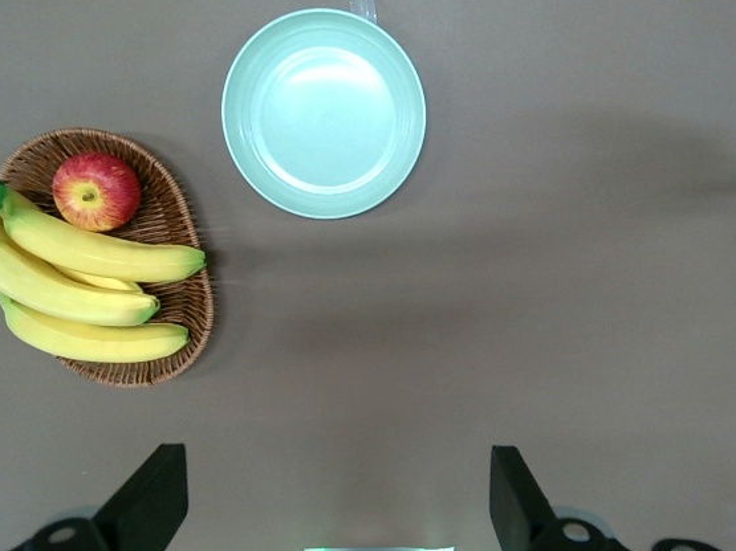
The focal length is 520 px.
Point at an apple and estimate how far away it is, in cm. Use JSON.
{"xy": [96, 184], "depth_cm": 47.3}
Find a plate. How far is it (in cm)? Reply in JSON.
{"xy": [322, 101], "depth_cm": 50.9}
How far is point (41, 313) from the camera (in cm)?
50.7
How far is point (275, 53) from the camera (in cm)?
49.4
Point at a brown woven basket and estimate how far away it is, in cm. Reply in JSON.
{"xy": [163, 220], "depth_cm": 53.5}
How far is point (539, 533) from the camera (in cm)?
11.1
